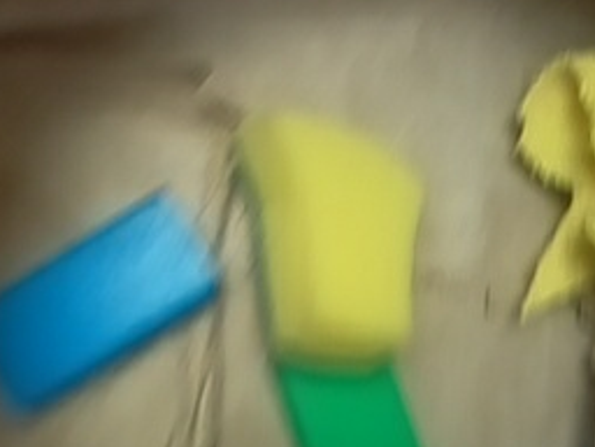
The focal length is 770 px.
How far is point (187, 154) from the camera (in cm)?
20.4
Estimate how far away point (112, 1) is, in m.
0.200
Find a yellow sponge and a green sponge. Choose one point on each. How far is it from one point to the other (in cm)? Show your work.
Yellow sponge: at (340, 199), depth: about 17.3 cm
Green sponge: at (349, 417), depth: about 19.0 cm
Gap across the image: about 5.2 cm
Depth gap = 19.0 - 17.3 = 1.7 cm
Straight-line distance = sqrt(gap across the image^2 + depth gap^2) = sqrt(5.2^2 + 1.7^2) = 5.5 cm
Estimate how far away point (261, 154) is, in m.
0.185
